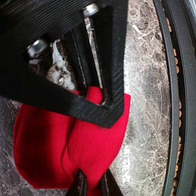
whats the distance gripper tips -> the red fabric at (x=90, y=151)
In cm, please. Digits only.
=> 2.0
